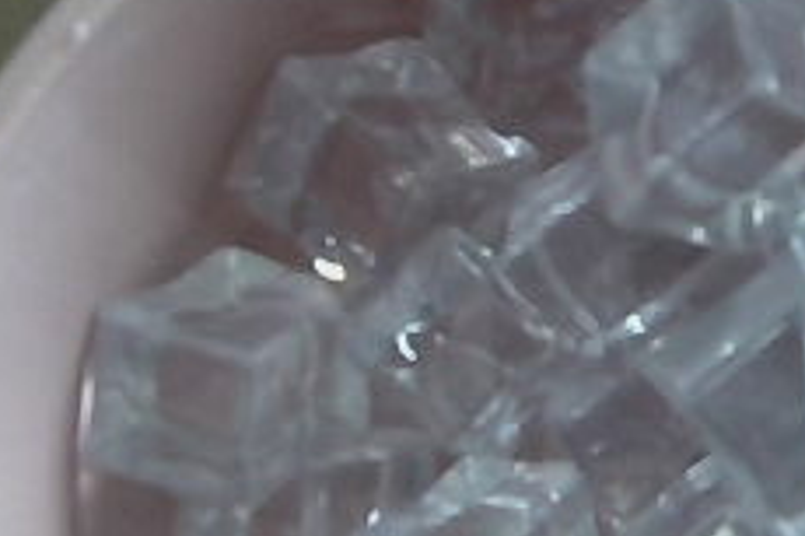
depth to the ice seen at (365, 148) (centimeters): 18.1
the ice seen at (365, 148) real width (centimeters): 2.5
